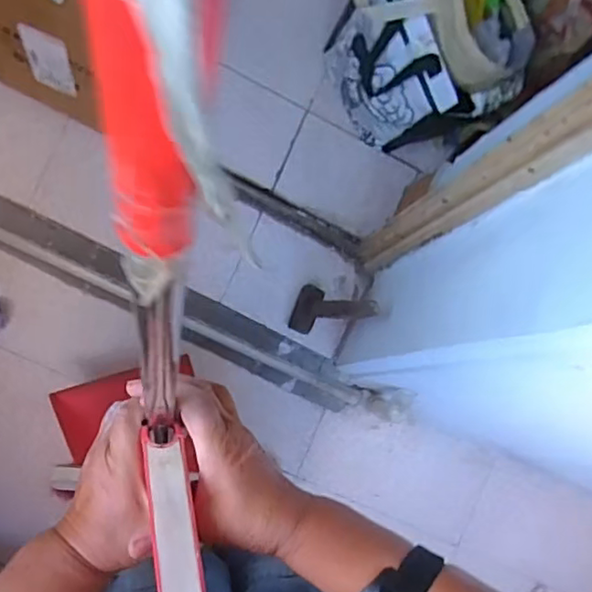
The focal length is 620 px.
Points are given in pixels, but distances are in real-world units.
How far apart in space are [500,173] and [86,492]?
0.653m

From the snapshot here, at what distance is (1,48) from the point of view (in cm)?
105.4

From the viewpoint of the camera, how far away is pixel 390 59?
1161mm

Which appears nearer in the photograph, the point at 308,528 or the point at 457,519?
the point at 308,528

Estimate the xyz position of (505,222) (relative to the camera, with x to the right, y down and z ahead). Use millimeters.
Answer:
(255, -79, 844)

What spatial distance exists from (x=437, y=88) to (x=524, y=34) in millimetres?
142

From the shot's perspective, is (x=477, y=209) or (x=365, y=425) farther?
(x=365, y=425)

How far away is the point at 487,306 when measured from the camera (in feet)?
2.616

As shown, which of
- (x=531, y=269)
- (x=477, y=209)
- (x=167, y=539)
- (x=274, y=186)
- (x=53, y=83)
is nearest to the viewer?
(x=167, y=539)

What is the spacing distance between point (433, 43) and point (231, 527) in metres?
0.943

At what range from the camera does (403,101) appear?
46.27 inches

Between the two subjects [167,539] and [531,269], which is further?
[531,269]

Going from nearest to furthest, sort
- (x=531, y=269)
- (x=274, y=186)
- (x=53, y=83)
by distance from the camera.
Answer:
(x=531, y=269)
(x=53, y=83)
(x=274, y=186)

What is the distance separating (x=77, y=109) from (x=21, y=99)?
11.8 cm

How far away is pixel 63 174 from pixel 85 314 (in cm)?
27.9

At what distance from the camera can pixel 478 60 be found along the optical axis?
111.3 cm

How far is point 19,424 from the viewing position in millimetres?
1168

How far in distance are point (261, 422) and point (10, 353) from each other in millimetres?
524

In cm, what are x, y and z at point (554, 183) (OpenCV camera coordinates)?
(28.0, -11.2, 76.9)

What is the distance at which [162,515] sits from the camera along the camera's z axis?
1.186 ft

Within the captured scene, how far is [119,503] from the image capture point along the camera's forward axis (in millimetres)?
395

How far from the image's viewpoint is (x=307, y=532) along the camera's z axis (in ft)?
1.245

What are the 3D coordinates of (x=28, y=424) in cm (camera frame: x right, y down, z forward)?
(-53.6, 25.6, 117.5)
